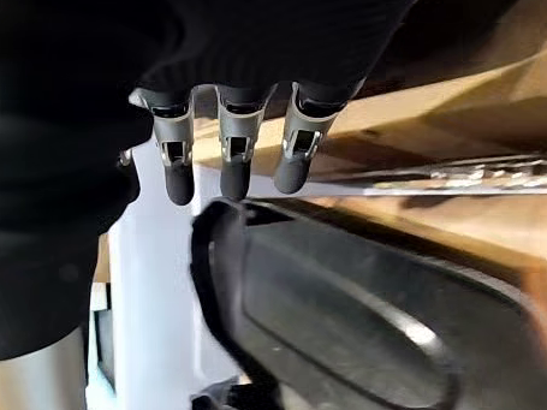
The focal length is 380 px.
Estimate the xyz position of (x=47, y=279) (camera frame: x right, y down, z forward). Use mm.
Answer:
(-38, 12, 59)

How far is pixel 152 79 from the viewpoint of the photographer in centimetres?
7.8

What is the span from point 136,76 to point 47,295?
1.56 inches

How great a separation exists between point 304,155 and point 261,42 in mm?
83

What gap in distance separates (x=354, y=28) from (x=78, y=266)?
2.62 inches

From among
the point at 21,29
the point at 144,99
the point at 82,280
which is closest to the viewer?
the point at 21,29

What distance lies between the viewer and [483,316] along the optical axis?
0.16 metres

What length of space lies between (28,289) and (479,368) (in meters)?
0.17

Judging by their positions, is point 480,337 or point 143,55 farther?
point 480,337

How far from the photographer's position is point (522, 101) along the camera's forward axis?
0.467 feet

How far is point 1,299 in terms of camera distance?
5.5cm

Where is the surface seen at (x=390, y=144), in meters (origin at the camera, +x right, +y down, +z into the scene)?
(0.053, -0.027, 0.192)

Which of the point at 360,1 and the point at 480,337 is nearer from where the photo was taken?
the point at 360,1

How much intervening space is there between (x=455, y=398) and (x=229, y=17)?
17.5 centimetres

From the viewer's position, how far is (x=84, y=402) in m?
0.08

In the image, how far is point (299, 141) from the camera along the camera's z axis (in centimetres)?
15.0

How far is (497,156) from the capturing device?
0.19 metres

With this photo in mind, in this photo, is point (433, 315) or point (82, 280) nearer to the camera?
point (82, 280)

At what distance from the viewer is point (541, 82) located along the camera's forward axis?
5.42 inches

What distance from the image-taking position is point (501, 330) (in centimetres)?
15.8

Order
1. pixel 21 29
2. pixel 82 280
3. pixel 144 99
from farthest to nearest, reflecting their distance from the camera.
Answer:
pixel 144 99 > pixel 82 280 > pixel 21 29

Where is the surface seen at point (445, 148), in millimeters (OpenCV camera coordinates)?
(75, -24, 188)

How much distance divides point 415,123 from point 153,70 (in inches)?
4.97
